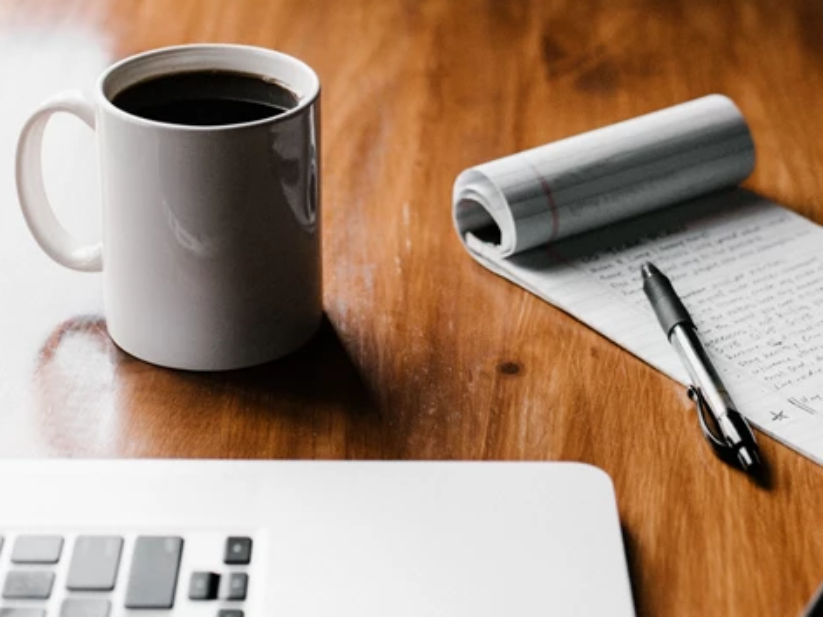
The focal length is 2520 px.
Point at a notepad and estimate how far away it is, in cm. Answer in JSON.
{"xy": [745, 283], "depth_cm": 86.6}
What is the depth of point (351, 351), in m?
0.823
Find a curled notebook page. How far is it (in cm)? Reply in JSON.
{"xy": [602, 176], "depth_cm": 89.9}
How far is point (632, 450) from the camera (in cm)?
77.3
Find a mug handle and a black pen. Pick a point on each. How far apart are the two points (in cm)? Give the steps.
Mug handle: at (35, 183), depth ≈ 82.5 cm
Black pen: at (701, 372), depth ≈ 79.6 cm
Difference across the image ≈ 22.3 cm
Depth difference = 82.5 − 79.6 = 2.9 cm
Straight-line distance = √(difference across the image² + depth difference²) = √(22.3² + 2.9²) = 22.5 cm
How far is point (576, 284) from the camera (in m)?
0.864
